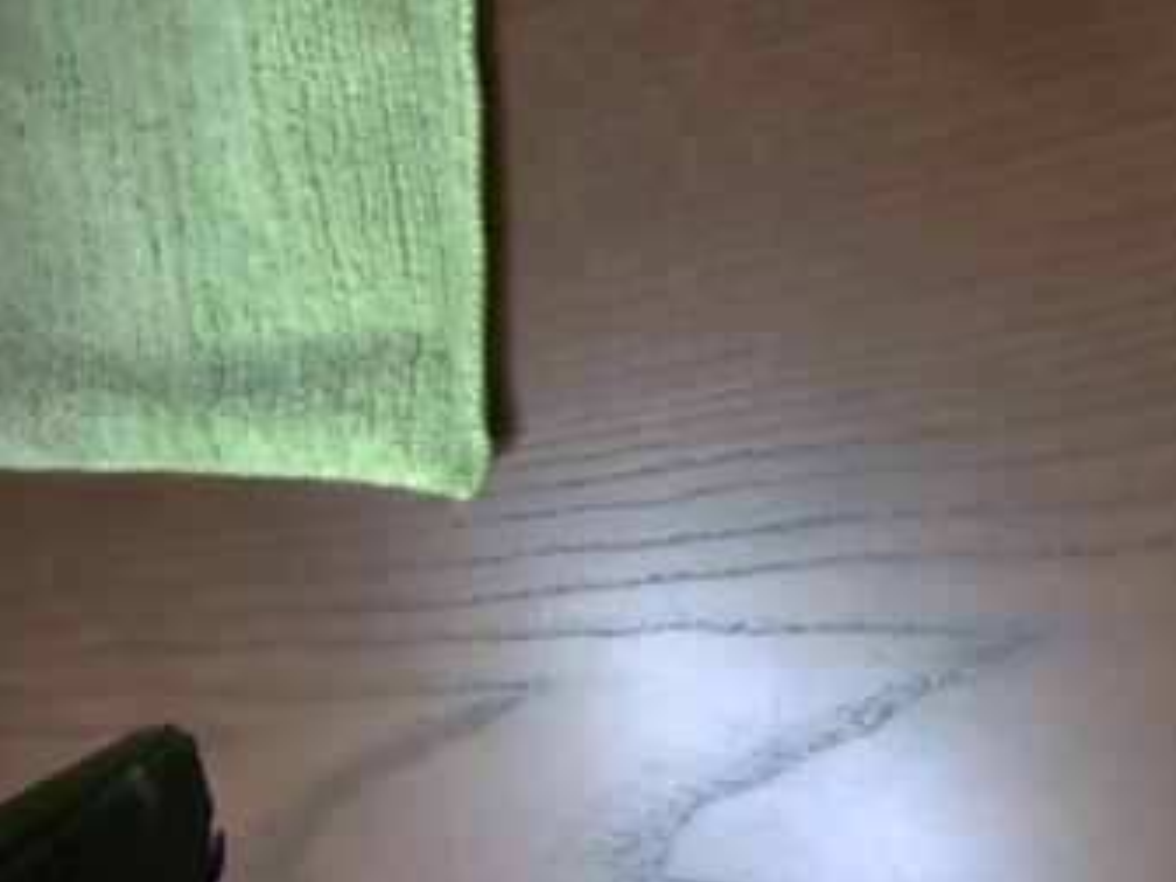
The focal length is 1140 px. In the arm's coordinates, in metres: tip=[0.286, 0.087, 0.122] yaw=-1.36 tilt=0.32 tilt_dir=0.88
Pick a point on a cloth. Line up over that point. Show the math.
Cloth: at (57, 71)
Spot straight below the gripper: (882, 455)
Gap right in the image: about -0.179 m
Gap up in the image: about 0.075 m
Image right, in the arm's axes = (cos(yaw), sin(yaw)) = (cos(-1.36), sin(-1.36)) = (0.209, -0.978)
Image up, in the arm's axes = (-sin(yaw), cos(yaw)) = (0.978, 0.209)
Move = gap right * image right + gap up * image up = -0.179 * (0.209, -0.978) + 0.075 * (0.978, 0.209) = (0.036, 0.191) m
Goal = tip + move = (0.286, 0.087) + (0.036, 0.191) = (0.322, 0.278) m
Distance to move = sqrt(0.036^2 + 0.191^2) = 0.194 m
Lined up before moving (within 0.02 m)? 0.194 >= 0.02, so no
